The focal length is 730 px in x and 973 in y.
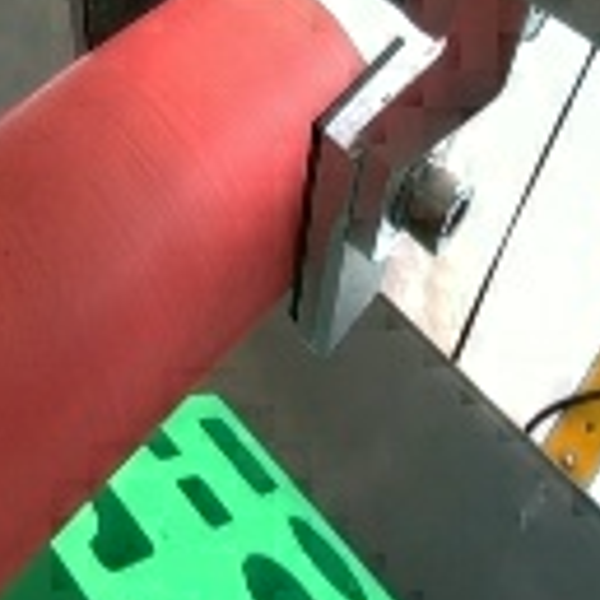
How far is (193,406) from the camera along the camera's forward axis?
0.447 metres

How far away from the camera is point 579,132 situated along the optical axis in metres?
2.102

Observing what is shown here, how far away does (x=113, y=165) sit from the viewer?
102 mm

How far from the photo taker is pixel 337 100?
0.118 m

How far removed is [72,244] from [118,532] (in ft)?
0.773

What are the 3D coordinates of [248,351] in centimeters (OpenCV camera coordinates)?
(-4.2, 3.1, 58.3)

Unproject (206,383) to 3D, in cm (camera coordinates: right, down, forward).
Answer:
(-7.6, 5.1, 58.2)

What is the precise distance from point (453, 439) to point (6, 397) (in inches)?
18.87

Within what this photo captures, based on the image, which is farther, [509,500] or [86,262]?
[509,500]

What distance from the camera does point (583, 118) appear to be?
2.109 meters

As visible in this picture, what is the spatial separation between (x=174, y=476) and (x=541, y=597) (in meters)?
0.279

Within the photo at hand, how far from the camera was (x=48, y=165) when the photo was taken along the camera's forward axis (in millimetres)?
100

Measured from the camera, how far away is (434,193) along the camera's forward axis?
114 mm

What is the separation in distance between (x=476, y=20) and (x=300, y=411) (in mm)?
474

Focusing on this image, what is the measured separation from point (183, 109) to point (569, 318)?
2035mm

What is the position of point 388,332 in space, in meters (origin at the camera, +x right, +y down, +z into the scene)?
(0.065, 0.019, 0.565)

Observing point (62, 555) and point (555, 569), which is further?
point (555, 569)

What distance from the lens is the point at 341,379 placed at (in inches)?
22.21

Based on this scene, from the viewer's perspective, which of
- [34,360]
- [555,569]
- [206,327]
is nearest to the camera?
[34,360]

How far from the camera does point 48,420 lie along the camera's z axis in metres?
0.094

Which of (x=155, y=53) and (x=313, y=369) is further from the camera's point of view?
(x=313, y=369)

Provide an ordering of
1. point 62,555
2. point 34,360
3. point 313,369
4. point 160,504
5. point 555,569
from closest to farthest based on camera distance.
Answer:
point 34,360
point 62,555
point 160,504
point 555,569
point 313,369
